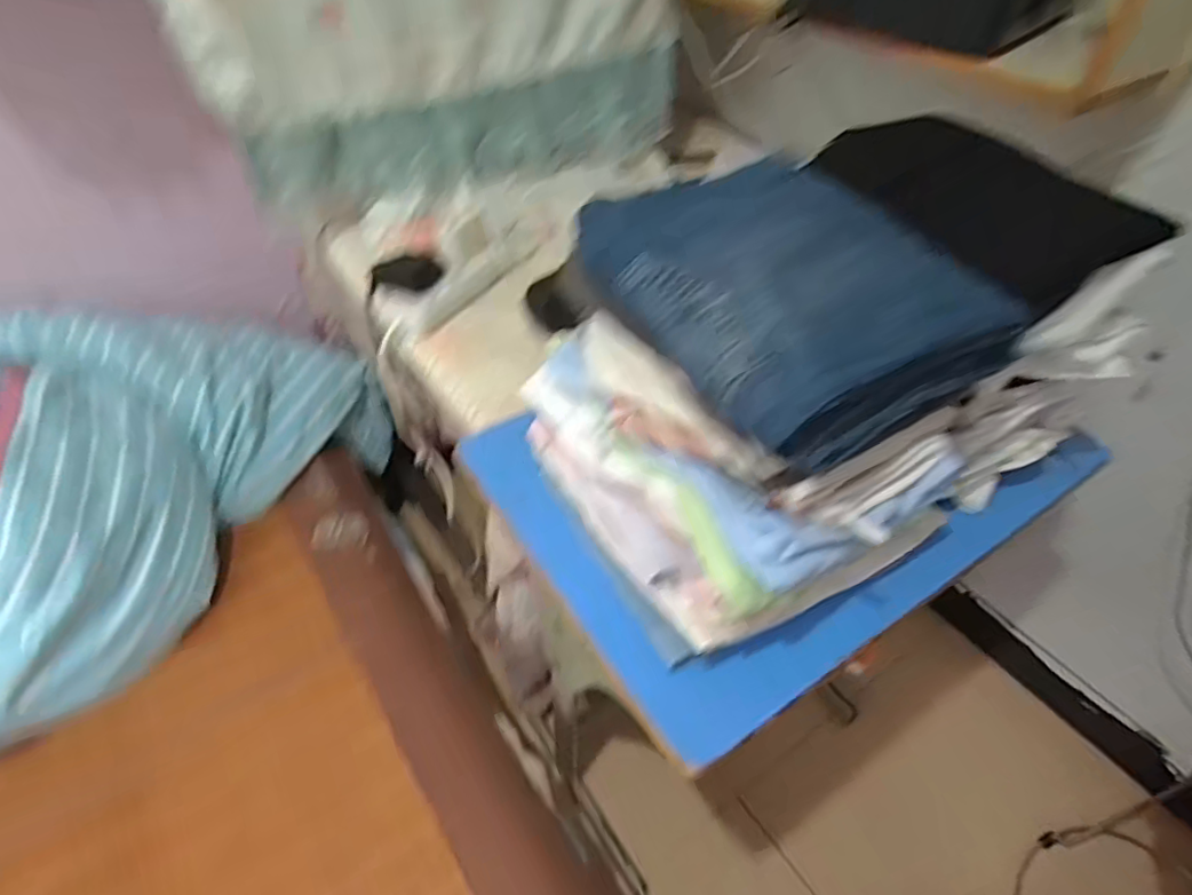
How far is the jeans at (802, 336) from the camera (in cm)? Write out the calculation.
Edges: (592, 202), (917, 421)
True span ≈ 29.0 cm
Span in pixels = sqrt((917 - 592)^2 + (421 - 202)^2) = 392 px
Focal length ≈ 690 px
Depth = focal length * true span / span in pixels = 690 * 29.0 / 392 = 51.0 cm
